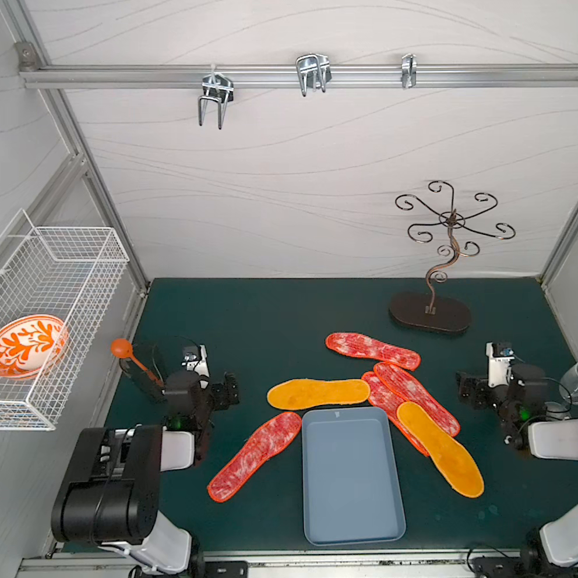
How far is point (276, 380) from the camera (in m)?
1.017
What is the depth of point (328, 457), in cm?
89.8
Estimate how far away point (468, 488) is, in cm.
86.1
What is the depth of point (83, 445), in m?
0.500
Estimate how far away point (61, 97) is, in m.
0.857
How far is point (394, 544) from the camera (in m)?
0.789
